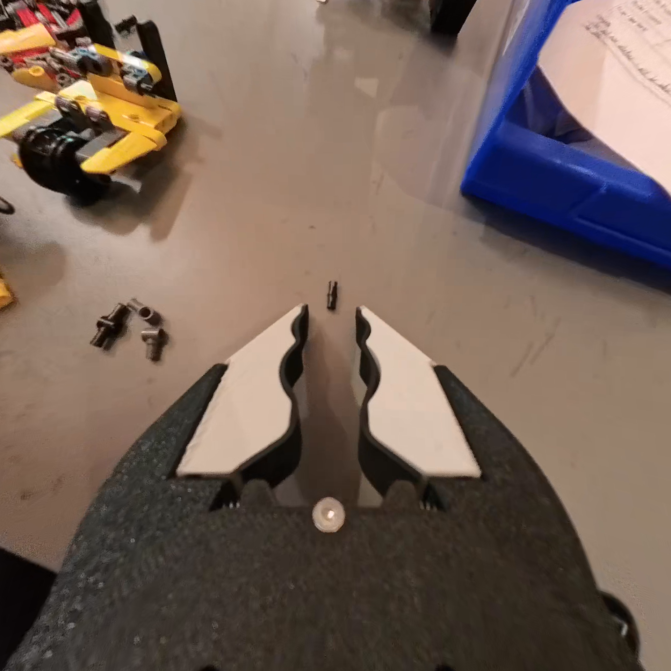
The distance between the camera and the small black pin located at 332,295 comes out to 0.159 m.
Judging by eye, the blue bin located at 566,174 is 0.140 m from the camera.
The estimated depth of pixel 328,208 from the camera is 0.178 m.
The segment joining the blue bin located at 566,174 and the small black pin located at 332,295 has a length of 0.132 m.
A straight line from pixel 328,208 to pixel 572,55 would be 0.210 m long.
